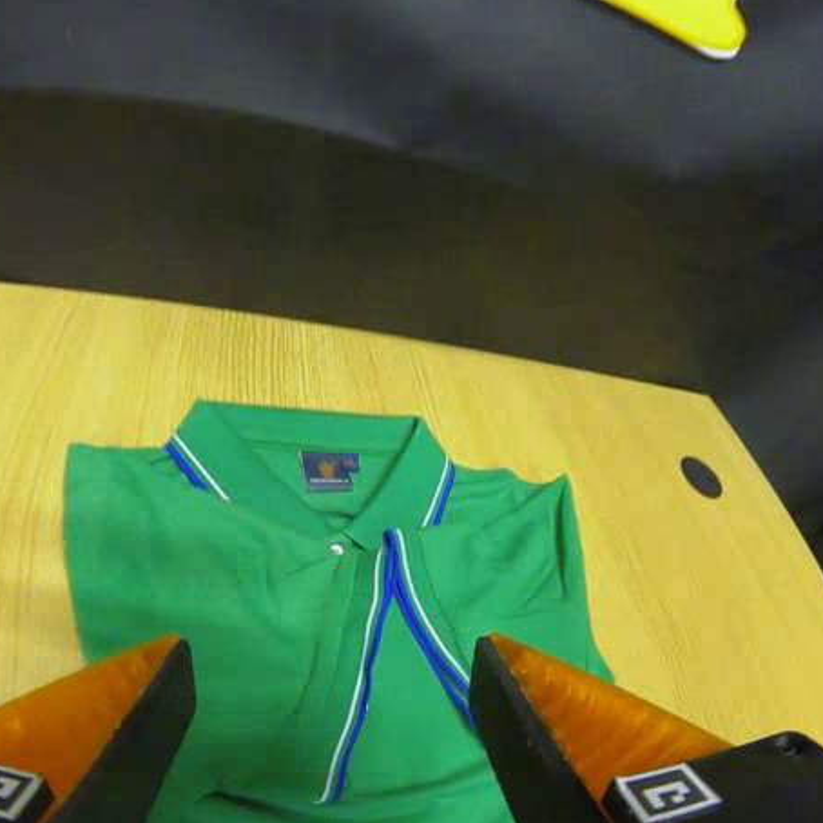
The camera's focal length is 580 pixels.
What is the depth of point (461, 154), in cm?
29.6
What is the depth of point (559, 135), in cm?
28.5
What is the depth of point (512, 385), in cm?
44.6
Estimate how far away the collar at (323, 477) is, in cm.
34.3
